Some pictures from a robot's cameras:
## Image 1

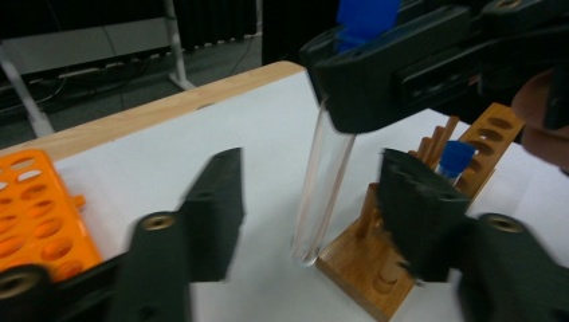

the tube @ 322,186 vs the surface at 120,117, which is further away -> The surface at 120,117
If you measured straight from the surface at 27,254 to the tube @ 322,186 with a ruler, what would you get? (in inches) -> Approx. 7.8 in
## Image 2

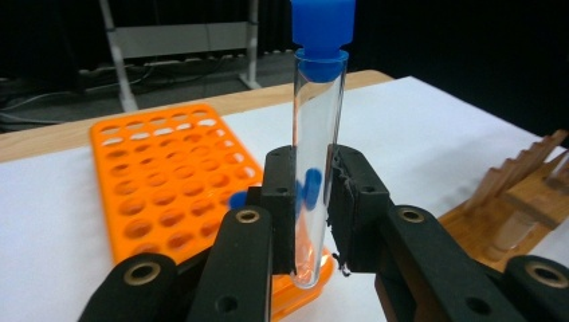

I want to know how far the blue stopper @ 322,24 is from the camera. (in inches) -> Approx. 2.4 in
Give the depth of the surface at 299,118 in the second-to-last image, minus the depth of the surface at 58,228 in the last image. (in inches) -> 7.0 in
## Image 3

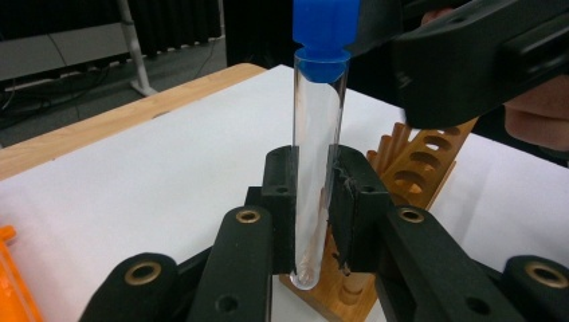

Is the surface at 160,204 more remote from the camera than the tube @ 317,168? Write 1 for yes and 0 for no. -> 1
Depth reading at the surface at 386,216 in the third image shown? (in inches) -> Approx. 2.9 in
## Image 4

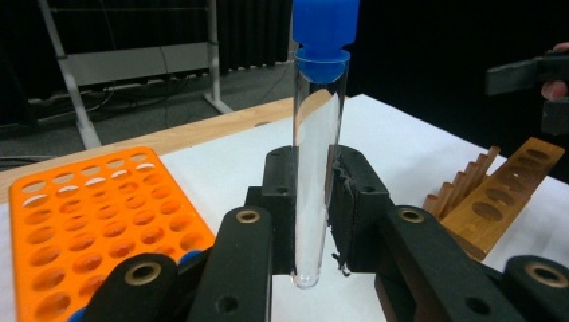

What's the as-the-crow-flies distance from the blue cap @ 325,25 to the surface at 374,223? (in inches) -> Approx. 2.0 in
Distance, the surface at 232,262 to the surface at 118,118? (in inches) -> Approx. 74.5 in
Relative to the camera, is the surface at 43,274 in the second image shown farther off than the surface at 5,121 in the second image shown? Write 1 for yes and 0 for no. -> 0
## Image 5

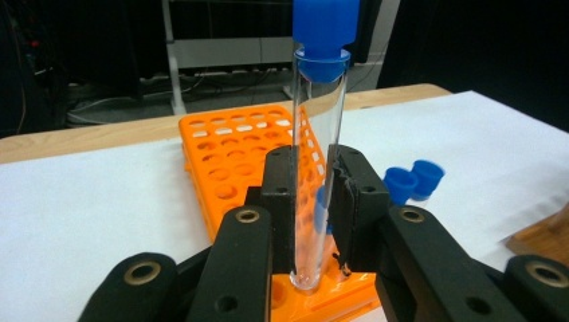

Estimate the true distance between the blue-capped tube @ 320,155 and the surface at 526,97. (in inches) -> Approx. 45.0 in
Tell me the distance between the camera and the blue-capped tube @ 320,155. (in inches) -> Approx. 2.9 in
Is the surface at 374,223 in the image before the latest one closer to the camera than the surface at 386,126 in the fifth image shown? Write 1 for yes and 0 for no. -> 1
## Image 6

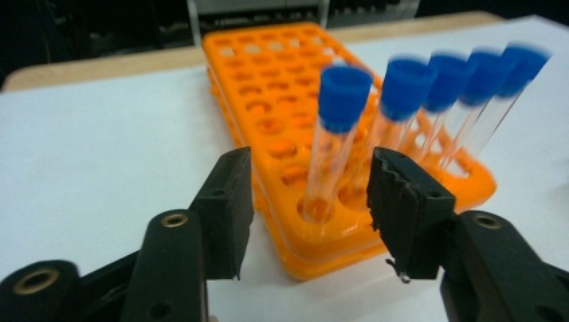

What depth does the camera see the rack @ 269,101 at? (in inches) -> Approx. 8.1 in
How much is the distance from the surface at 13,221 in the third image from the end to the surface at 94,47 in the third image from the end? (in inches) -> Approx. 70.3 in
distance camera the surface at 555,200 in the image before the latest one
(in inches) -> Approx. 13.2 in
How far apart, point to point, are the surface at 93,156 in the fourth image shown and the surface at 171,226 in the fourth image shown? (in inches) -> Approx. 9.9 in
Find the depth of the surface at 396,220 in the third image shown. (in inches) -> Approx. 2.7 in
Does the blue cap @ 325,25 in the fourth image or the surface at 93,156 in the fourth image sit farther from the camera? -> The surface at 93,156 in the fourth image
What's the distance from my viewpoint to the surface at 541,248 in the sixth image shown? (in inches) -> Approx. 7.3 in
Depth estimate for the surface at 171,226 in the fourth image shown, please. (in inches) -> Approx. 9.5 in
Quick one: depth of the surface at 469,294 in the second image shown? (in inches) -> Approx. 1.9 in
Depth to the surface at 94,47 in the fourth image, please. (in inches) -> Approx. 64.2 in
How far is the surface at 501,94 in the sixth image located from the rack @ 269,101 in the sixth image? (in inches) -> Approx. 5.2 in
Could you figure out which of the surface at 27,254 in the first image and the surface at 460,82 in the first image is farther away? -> The surface at 27,254 in the first image
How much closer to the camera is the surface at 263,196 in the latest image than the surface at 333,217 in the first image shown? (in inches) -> 4.5 in
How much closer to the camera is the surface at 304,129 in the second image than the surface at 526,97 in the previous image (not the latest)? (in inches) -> 32.9 in
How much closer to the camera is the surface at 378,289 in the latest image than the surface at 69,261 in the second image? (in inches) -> 2.4 in
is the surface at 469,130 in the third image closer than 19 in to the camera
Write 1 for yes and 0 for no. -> 1
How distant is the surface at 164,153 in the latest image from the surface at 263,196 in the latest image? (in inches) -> Approx. 4.2 in
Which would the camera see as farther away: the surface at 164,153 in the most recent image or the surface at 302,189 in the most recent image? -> The surface at 164,153 in the most recent image
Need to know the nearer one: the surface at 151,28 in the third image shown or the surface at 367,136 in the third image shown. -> The surface at 367,136 in the third image shown
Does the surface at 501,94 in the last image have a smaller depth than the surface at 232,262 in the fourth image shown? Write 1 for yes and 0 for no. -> 0
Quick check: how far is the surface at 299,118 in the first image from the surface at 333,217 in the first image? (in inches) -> Approx. 7.1 in
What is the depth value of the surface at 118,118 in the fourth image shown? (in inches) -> Approx. 65.9 in
